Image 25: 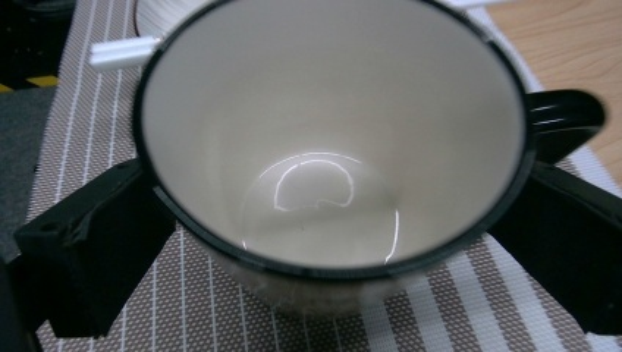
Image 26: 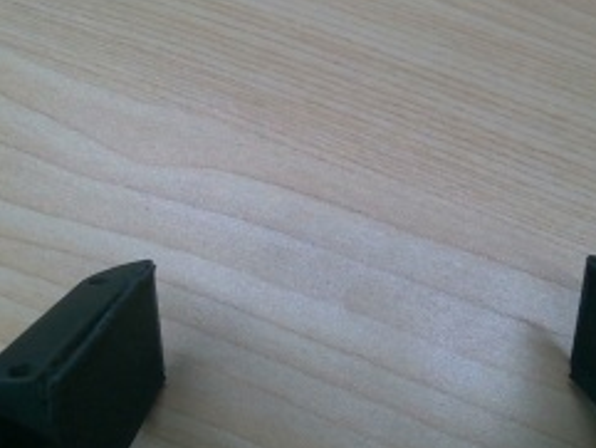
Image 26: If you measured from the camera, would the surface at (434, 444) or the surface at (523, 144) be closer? The surface at (434, 444)
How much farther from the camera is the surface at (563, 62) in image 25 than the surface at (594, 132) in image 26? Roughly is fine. 84 millimetres
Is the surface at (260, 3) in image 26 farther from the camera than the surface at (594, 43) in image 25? No
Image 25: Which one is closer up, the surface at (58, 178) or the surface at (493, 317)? The surface at (493, 317)
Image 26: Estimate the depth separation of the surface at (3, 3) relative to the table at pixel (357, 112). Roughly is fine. 24 millimetres
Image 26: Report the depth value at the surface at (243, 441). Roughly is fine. 100 millimetres
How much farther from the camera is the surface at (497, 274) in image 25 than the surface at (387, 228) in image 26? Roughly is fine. 26 millimetres
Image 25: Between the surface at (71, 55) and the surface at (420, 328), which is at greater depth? The surface at (71, 55)
